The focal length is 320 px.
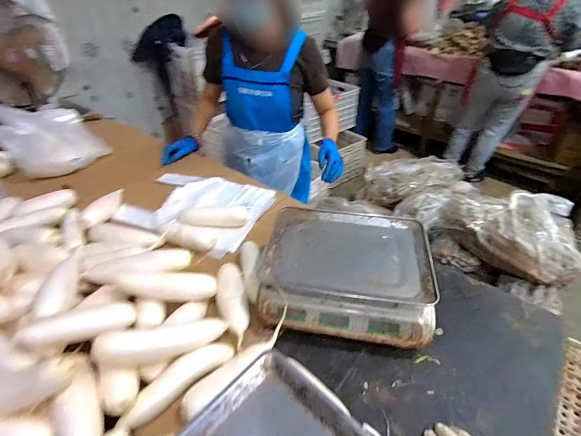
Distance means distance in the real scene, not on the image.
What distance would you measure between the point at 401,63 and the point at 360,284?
2.033m

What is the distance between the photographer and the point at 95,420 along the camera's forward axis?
45.7 cm

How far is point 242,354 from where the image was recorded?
22.42 inches

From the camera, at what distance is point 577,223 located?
1848 millimetres

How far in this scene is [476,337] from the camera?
644mm

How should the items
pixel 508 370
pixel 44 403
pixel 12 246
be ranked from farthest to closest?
pixel 12 246, pixel 508 370, pixel 44 403

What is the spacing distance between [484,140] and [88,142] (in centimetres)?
223.3

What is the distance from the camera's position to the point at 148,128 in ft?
6.315

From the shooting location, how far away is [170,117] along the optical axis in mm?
1958

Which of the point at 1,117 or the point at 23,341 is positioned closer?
the point at 23,341

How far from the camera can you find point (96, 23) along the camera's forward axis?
4.635 ft

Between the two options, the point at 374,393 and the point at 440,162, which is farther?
the point at 440,162

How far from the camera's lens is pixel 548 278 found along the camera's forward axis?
1272 mm

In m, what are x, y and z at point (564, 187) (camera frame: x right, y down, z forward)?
(1.806, -0.200, 2.118)

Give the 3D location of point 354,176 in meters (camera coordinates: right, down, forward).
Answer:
(0.516, -0.337, 2.584)

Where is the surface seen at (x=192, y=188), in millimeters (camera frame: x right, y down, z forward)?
(-294, -87, 966)

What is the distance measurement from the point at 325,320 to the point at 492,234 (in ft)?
3.616

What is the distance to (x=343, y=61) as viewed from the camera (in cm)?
245.7

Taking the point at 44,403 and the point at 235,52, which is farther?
the point at 235,52

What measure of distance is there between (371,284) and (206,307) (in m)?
0.341

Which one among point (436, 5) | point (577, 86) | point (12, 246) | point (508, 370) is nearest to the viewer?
point (508, 370)

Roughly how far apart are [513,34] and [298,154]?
1291 mm

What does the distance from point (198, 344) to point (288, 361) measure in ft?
0.690
